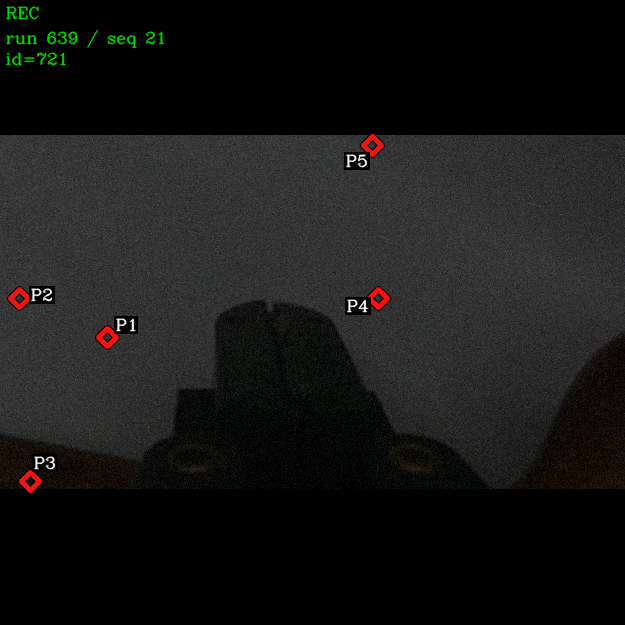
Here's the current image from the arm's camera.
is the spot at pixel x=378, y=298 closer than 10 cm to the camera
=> no
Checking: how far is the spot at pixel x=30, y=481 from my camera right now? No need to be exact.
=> ~8 cm
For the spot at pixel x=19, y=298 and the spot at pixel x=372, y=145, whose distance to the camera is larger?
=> the spot at pixel x=372, y=145
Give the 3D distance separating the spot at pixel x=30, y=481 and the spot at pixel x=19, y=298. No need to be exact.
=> ~5 cm
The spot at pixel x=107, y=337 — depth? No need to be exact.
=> ~12 cm
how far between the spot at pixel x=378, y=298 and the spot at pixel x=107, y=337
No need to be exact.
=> ~5 cm
